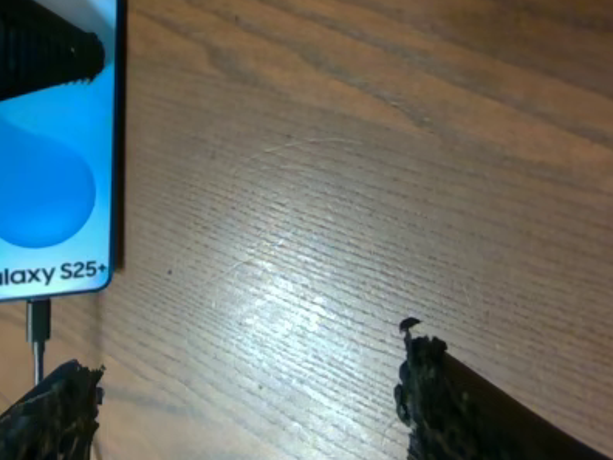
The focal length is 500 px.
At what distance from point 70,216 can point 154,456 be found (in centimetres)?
15.7

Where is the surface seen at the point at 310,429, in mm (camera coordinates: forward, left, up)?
(261, -1, -101)

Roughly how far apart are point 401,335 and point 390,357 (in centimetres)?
1.2

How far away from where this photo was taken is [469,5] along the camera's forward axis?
195 millimetres

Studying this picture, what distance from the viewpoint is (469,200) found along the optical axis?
213 mm

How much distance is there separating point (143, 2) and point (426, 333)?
0.658ft

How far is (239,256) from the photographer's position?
0.247m

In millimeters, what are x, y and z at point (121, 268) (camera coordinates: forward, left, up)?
(269, 103, -22)

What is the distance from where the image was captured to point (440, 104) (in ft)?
0.676

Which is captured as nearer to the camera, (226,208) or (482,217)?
(482,217)

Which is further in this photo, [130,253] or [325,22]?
[130,253]

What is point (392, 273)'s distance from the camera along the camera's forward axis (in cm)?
22.9

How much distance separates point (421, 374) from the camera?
0.306 ft

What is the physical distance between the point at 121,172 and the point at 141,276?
0.058 meters

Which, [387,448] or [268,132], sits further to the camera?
[387,448]

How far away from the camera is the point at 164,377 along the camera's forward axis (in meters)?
0.279

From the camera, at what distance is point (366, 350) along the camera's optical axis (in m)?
0.242

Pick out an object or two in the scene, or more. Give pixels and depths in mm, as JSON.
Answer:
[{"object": "phone", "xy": [36, 181], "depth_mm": 223}]
